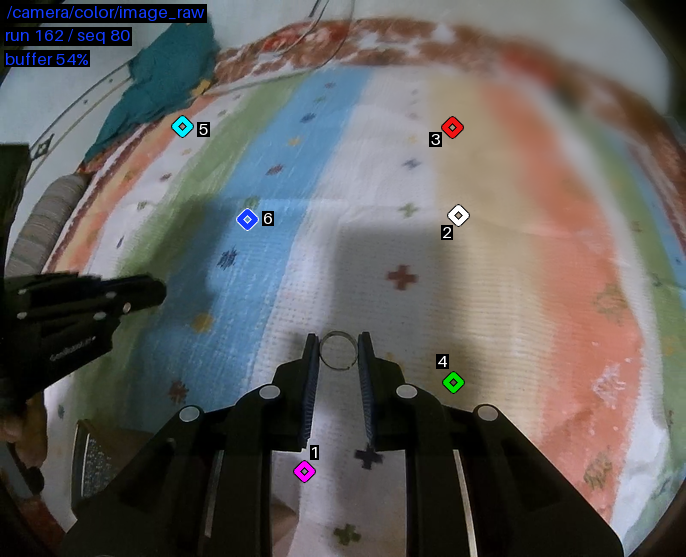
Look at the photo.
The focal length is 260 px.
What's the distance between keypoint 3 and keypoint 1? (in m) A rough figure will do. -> approximately 0.36m
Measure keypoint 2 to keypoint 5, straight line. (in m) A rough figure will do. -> approximately 0.52m
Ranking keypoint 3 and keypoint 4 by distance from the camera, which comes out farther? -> keypoint 3
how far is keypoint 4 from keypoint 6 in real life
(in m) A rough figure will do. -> approximately 0.21m
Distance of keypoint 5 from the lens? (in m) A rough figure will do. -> approximately 0.39m
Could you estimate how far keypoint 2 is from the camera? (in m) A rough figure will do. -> approximately 0.19m
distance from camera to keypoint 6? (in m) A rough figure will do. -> approximately 0.23m
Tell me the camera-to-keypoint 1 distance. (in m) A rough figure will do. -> approximately 0.12m
